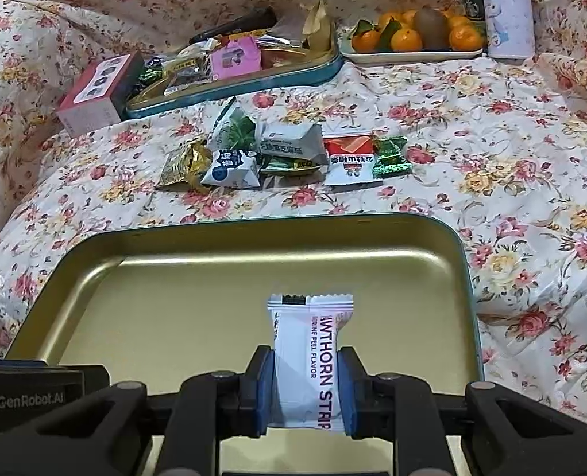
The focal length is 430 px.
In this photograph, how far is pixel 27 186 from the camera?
56.0 centimetres

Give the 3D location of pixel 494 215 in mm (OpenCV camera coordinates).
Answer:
(151, -18, 299)

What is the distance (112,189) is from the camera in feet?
1.50

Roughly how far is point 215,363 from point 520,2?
0.52 m

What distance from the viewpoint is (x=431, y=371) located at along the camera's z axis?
226 millimetres

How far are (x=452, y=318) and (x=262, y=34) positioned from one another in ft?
1.62

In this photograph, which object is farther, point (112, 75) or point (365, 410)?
point (112, 75)

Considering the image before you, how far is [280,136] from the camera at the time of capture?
35.3 centimetres

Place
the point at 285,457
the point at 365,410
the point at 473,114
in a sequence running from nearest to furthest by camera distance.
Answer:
the point at 365,410
the point at 285,457
the point at 473,114

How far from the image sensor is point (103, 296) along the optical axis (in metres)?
0.33

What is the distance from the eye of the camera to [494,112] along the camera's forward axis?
39.2cm

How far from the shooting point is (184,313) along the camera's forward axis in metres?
0.30

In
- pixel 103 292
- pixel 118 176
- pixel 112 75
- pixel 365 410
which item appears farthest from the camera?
pixel 112 75

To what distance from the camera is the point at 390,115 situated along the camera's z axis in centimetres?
42.6

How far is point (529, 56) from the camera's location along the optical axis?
44.3 cm

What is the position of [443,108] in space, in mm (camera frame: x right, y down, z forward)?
(153, -135, 410)

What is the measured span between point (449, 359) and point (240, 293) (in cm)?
14.9

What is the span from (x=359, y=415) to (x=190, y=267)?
0.26m

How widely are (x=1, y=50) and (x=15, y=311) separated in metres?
0.40

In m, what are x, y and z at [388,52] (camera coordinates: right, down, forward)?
(0.123, -0.245, 0.519)

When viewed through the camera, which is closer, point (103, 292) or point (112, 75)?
point (103, 292)

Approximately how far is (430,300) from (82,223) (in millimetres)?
348

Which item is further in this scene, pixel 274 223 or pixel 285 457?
pixel 274 223
